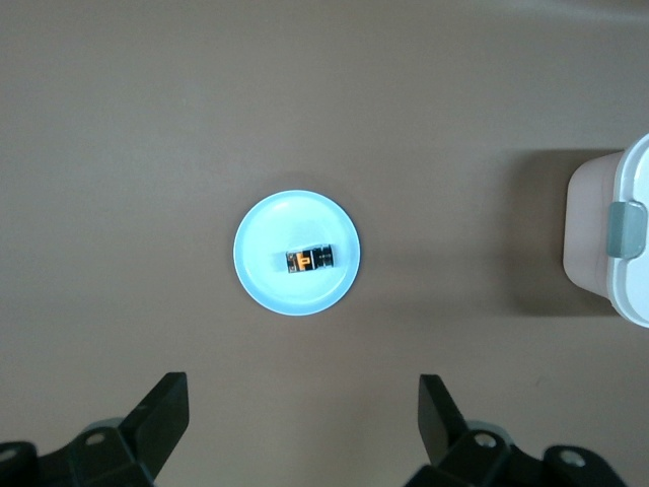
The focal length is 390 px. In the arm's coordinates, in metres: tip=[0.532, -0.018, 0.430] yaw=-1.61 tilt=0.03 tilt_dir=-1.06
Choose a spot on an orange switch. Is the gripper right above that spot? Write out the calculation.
Orange switch: pixel (309, 260)
Spot straight below the gripper: (313, 271)
Gap right in the image ≈ -0.004 m
Gap up in the image ≈ 0.017 m
Image right, in the arm's axes = (cos(yaw), sin(yaw)) = (cos(-1.61), sin(-1.61)) = (-0.039, -0.999)
Image up, in the arm's axes = (-sin(yaw), cos(yaw)) = (0.999, -0.039)
Move = gap right × image right + gap up × image up = -0.004 × (-0.039, -0.999) + 0.017 × (0.999, -0.039) = (0.017, 0.003) m
Target = tip + move = (0.532, -0.018) + (0.017, 0.003) = (0.549, -0.015) m
Distance to move = √(0.017² + 0.003²) = 0.017 m
Lined up (within 0.02 m)? 0.017 < 0.02, so yes
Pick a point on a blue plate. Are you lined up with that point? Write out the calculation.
Blue plate: pixel (266, 279)
Spot straight below the gripper: (313, 271)
Gap right in the image ≈ -0.071 m
Gap up in the image ≈ -0.015 m
Image right, in the arm's axes = (cos(yaw), sin(yaw)) = (cos(-1.61), sin(-1.61)) = (-0.039, -0.999)
Image up, in the arm's axes = (-sin(yaw), cos(yaw)) = (0.999, -0.039)
Move = gap right × image right + gap up × image up = -0.071 × (-0.039, -0.999) + (-0.015) × (0.999, -0.039) = (-0.012, 0.072) m
Target = tip + move = (0.532, -0.018) + (-0.012, 0.072) = (0.520, 0.054) m
Distance to move = √((-0.012)² + 0.072²) = 0.073 m
Lined up (within 0.02 m)? 0.073 ≥ 0.02, so no
